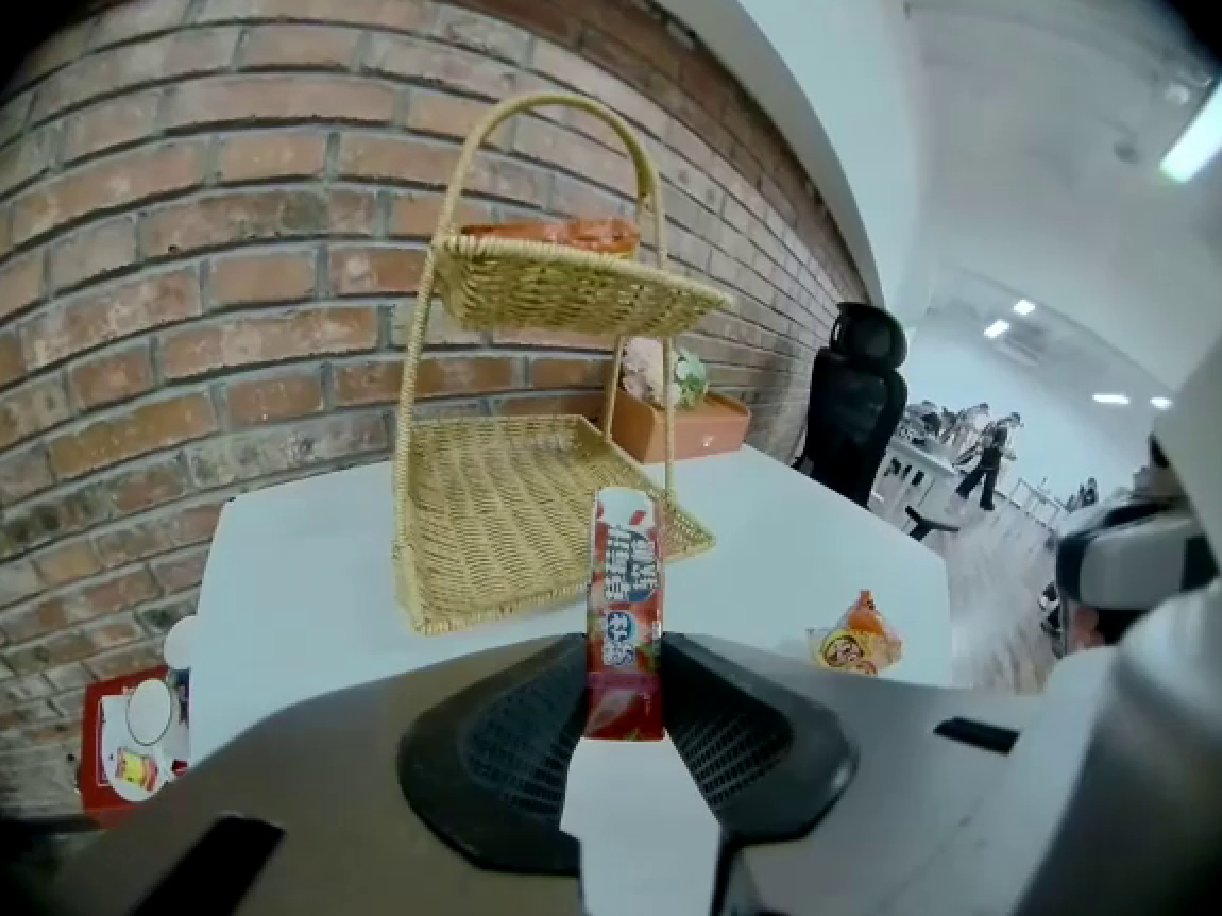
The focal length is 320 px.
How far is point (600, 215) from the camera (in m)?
0.369
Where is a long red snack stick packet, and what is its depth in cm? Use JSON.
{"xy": [625, 608], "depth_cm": 10.5}
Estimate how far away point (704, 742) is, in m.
0.075
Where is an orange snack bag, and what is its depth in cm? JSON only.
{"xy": [859, 638], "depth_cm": 18.5}
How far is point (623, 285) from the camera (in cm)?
13.9
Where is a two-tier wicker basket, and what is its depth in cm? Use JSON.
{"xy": [536, 502], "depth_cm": 30.4}
